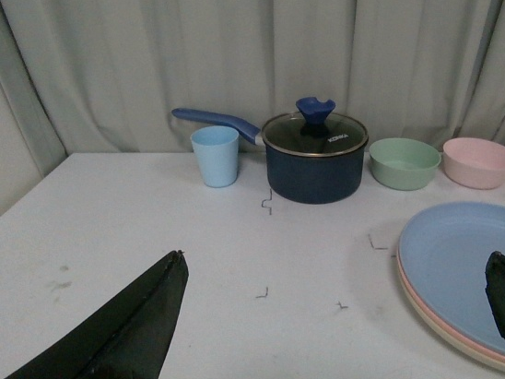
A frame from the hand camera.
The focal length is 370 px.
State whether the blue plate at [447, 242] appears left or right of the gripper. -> Right
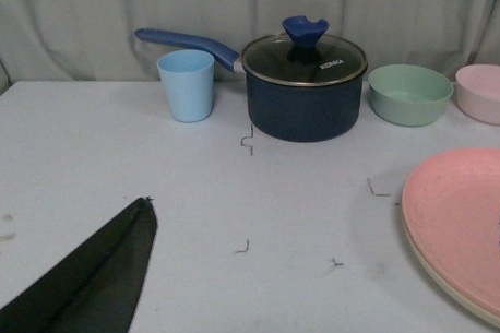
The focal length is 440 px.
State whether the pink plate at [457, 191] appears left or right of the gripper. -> Right
